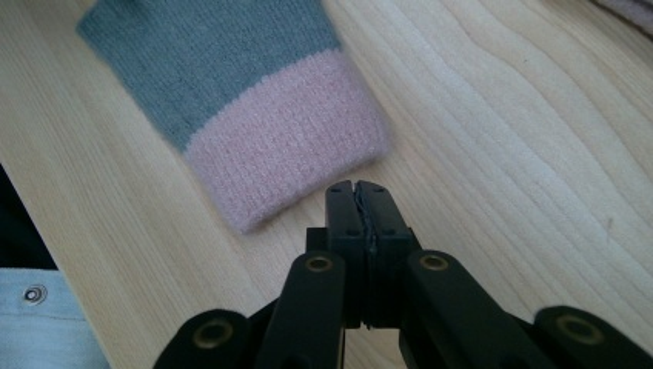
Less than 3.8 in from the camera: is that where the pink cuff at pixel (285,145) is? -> No.
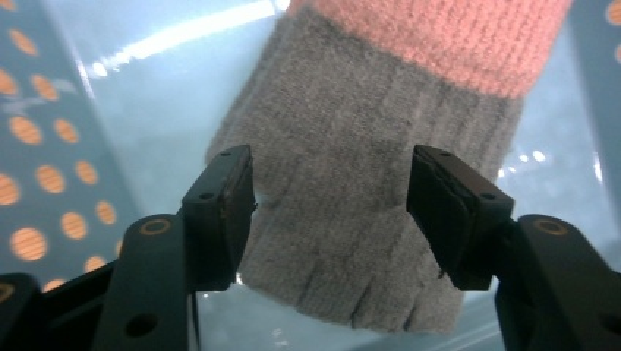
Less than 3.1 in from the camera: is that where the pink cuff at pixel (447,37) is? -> No.
